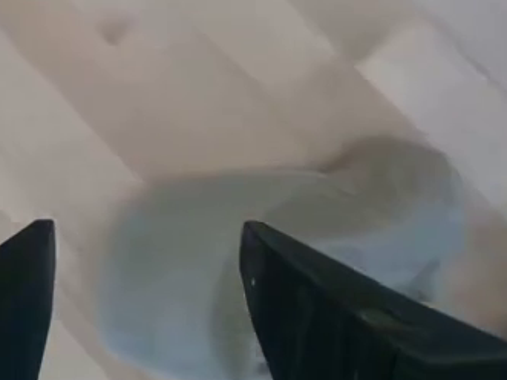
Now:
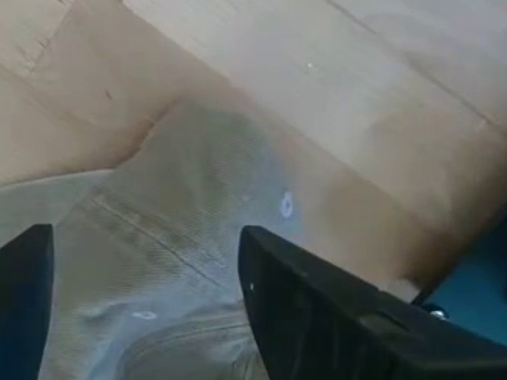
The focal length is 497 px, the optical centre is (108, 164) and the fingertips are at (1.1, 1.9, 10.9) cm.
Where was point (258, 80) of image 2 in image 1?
[442, 136]
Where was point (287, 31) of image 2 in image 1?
[472, 107]
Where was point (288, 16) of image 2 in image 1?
[475, 98]
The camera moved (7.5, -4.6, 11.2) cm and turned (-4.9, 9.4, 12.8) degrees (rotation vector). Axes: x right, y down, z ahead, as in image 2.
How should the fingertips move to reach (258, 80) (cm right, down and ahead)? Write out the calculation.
Match in image 1: (442, 136)
Lens distortion: small
Without the rotation = (442, 136) rotated by (4.9, -9.4, -12.8) degrees = (321, 38)
Disparity in x = 321 - 258 = 63 px
Pixels from centre = 321 - 108 = 213 px
Depth = (focal length · move right - pixels from centre · move ahead) / disparity = (497 · 7.5 - 213 · 11.2) / 63 = (3727.5 - 2385.6) / 63 = 1341.9 / 63 = 21.3 cm
Right of the camera = (x - centre x) · depth / focal length = (258 - 108) · 21.3 / 497 = 6.4 cm
Down from the camera = (y - centre y) · depth / focal length = (80 - 164) · 21.3 / 497 = -3.6 cm
From the fingertips = (right, down, depth) - fingertips = (6.4, -3.6, 21.3) - (1.1, 1.9, 10.9) = (5.3, -5.5, 10.4) cm
Would the fingertips close on that exact spot? no
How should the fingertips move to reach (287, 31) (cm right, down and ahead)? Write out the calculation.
Match in image 1: (472, 107)
Lens distortion: small
Without the rotation = (472, 107) rotated by (4.9, -9.4, -12.8) degrees = (342, 6)
Disparity in x = 342 - 287 = 55 px
Pixels from centre = 342 - 108 = 234 px
Depth = (focal length · move right - pixels from centre · move ahead) / disparity = (497 · 7.5 - 234 · 11.2) / 55 = (3727.5 - 2620.8) / 55 = 1106.7 / 55 = 20.1 cm
Right of the camera = (x - centre x) · depth / focal length = (287 - 108) · 20.1 / 497 = 7.2 cm
Down from the camera = (y - centre y) · depth / focal length = (31 - 164) · 20.1 / 497 = -5.4 cm
From the fingertips = (right, down, depth) - fingertips = (7.2, -5.4, 20.1) - (1.1, 1.9, 10.9) = (6.1, -7.3, 9.2) cm
Would the fingertips close on that exact spot? no
